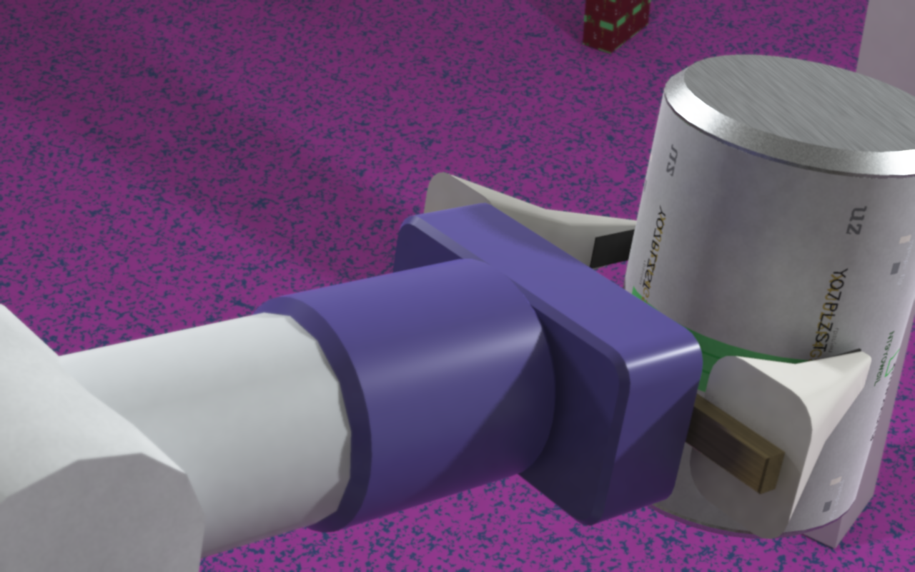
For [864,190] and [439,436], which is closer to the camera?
[439,436]

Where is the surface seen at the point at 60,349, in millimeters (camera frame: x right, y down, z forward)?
(-500, 80, 2148)

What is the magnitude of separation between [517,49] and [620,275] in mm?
619

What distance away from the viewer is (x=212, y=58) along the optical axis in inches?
107.56

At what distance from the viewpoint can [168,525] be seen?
309mm

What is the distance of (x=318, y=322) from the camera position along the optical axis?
34.9cm

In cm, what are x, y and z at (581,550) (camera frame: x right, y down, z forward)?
(13.7, 29.2, 188.8)

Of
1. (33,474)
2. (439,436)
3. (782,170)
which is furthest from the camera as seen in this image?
(782,170)

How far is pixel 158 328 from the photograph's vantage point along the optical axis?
2184 millimetres

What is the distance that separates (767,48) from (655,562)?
118.2 cm

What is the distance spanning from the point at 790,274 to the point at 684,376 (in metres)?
0.05

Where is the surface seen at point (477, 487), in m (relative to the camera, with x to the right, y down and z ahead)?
(0.023, 0.232, 1.963)

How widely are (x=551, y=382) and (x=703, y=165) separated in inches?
2.90

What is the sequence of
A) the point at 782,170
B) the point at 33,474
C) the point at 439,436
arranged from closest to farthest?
the point at 33,474, the point at 439,436, the point at 782,170

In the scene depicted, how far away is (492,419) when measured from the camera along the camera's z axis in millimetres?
363

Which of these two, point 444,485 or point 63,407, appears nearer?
point 63,407

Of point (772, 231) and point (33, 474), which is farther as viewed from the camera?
point (772, 231)

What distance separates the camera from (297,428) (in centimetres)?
33.6

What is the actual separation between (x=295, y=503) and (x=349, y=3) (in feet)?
8.55

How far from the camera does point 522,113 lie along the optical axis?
2617 millimetres

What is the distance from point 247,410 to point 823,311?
0.15 metres

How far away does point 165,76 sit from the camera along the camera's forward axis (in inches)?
105.71

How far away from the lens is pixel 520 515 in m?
1.93
